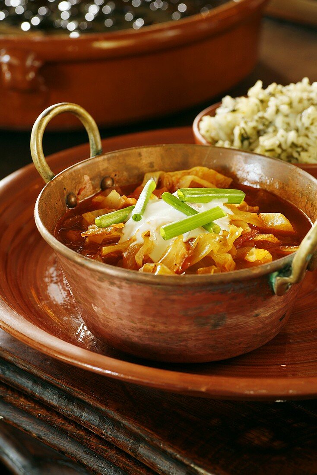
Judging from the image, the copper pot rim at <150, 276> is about 0.124 m long.
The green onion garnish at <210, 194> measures 0.008 m across.
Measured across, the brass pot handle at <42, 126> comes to 0.043 m.
